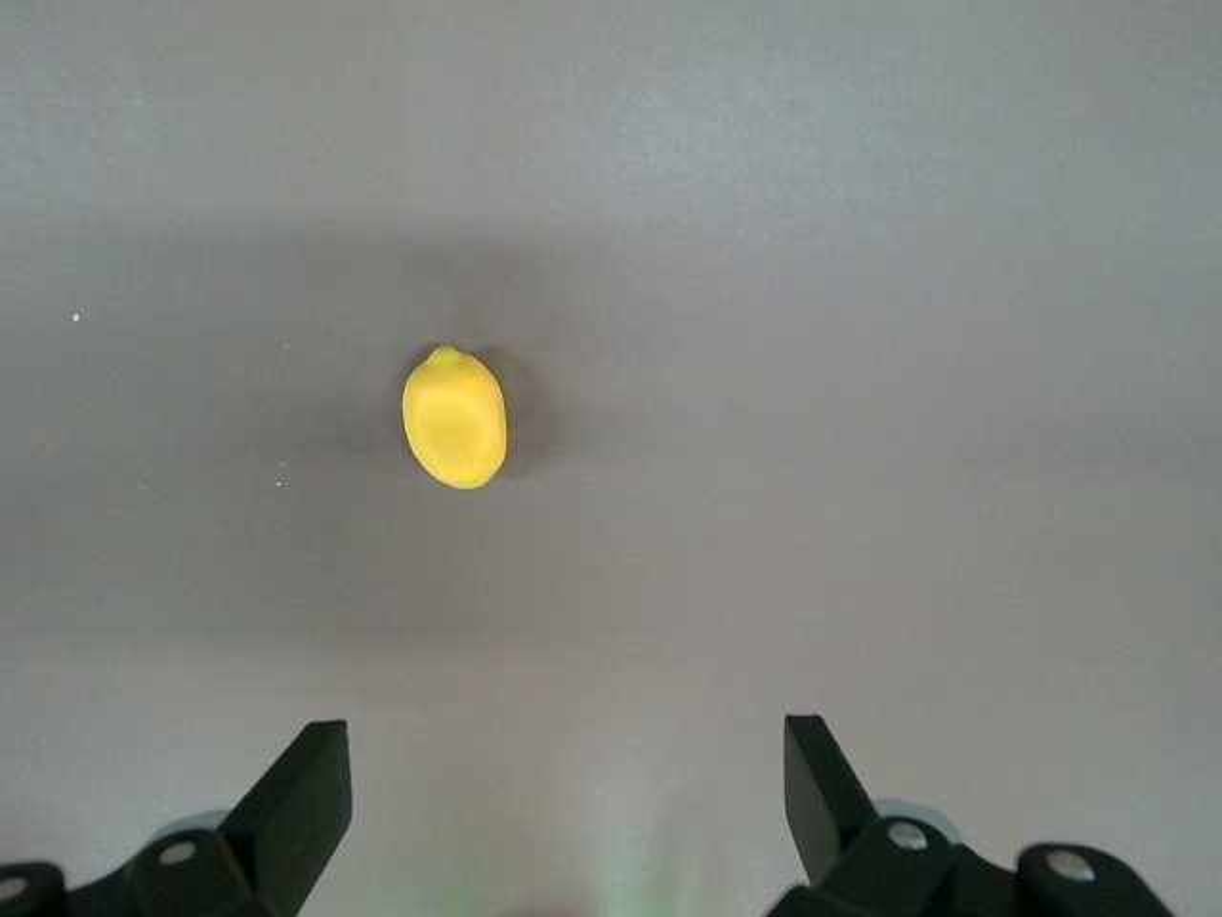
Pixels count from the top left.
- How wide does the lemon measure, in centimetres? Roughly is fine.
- Roughly 6 cm.
